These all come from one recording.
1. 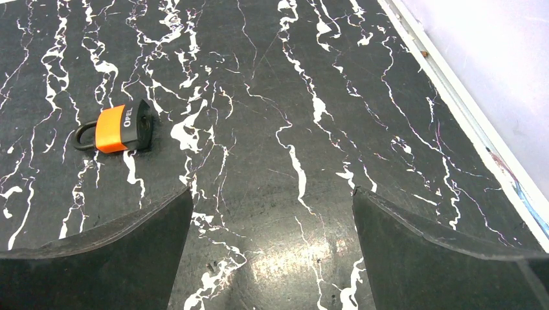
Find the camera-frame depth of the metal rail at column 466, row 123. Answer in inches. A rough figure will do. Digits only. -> 9
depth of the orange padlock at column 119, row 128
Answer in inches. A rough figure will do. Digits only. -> 10
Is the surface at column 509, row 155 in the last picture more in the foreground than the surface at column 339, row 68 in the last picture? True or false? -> True.
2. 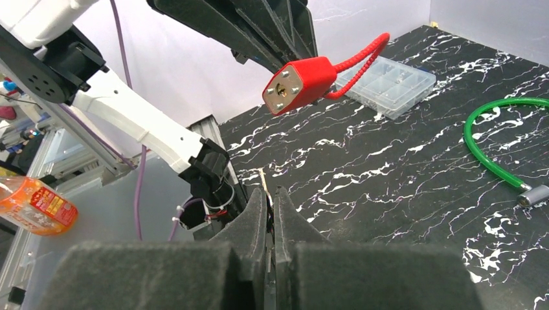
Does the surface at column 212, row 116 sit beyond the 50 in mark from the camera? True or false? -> False.
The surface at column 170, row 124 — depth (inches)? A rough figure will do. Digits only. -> 18
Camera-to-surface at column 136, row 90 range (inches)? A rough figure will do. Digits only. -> 28
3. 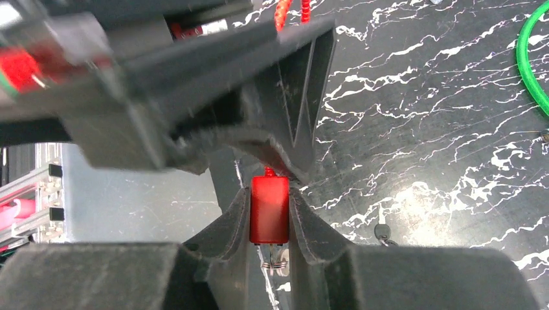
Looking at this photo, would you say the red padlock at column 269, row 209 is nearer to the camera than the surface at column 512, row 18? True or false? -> True.
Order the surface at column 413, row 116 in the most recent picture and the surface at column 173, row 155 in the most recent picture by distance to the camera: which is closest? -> surface at column 173, row 155 in the most recent picture
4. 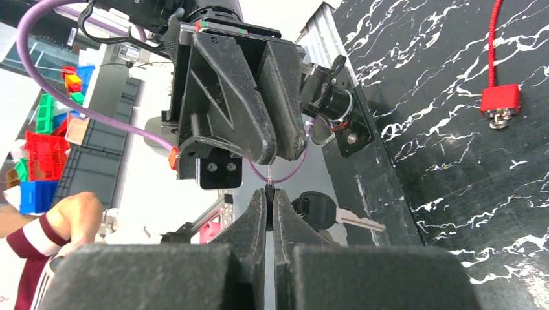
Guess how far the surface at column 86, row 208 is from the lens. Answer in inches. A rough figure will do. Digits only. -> 33
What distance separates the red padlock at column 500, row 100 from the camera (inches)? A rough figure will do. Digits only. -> 12
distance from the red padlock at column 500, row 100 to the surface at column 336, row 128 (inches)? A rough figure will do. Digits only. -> 11
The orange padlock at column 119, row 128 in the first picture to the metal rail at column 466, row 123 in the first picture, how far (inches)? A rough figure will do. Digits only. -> 12
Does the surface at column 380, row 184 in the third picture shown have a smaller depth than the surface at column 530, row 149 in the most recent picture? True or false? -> False.
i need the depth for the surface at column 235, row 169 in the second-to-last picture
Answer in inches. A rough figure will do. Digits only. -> 21
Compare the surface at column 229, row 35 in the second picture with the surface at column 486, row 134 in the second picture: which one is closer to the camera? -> surface at column 229, row 35 in the second picture
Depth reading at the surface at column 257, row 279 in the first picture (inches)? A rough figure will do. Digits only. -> 8
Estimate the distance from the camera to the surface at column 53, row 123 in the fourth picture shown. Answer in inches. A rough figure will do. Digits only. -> 87
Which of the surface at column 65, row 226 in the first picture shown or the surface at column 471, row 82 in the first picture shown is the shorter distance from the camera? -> surface at column 65, row 226 in the first picture shown
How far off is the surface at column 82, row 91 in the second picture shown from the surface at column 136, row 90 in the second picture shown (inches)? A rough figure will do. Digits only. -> 13
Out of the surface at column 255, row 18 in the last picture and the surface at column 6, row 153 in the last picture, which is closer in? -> surface at column 255, row 18 in the last picture
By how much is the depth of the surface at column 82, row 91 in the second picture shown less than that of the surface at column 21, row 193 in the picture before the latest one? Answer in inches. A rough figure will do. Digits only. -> 11
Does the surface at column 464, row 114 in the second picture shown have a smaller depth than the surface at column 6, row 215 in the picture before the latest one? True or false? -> True.
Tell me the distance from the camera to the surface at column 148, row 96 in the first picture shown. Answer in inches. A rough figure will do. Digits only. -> 11
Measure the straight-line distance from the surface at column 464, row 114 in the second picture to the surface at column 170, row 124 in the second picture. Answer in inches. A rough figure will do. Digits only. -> 23
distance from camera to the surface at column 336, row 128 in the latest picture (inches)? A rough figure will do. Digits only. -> 22
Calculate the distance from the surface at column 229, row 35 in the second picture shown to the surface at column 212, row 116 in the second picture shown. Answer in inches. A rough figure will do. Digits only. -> 26
